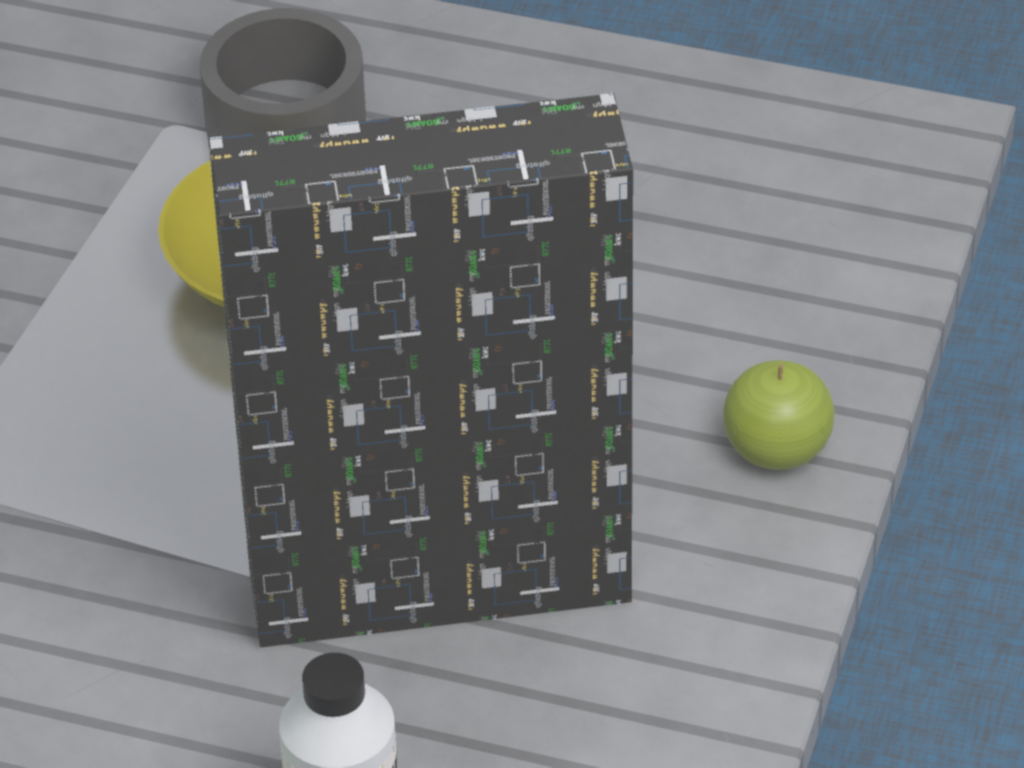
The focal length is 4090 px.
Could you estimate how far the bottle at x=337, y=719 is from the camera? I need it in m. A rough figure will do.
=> 2.0 m
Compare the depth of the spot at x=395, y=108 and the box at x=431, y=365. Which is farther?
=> The spot at x=395, y=108
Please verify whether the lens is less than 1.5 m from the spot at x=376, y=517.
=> Nope
